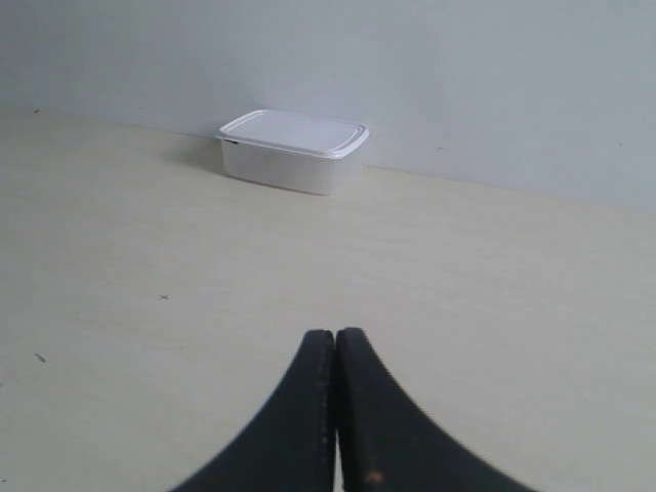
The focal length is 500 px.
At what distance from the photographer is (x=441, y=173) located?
2.339 feet

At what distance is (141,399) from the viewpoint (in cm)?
36.0

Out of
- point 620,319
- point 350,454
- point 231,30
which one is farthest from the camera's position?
point 231,30

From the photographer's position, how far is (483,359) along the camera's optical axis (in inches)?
16.01

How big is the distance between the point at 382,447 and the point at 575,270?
51.8 centimetres

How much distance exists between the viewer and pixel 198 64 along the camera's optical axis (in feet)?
2.497

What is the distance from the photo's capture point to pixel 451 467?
0.213 feet

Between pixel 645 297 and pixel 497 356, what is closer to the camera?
pixel 497 356

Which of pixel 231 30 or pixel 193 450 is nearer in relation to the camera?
pixel 193 450

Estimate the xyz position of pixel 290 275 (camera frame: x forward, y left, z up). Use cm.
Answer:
(49.8, 3.6, -4.8)

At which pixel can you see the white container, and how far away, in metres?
[293,150], 0.634 metres

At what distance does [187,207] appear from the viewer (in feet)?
2.017

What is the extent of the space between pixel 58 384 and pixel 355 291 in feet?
0.826

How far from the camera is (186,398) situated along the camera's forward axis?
14.27 inches

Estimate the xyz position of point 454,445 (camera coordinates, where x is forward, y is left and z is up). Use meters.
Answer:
(0.072, -0.018, -0.031)

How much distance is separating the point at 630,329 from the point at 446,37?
382mm

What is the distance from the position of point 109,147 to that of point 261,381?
53.8 cm

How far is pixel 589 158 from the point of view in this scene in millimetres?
631
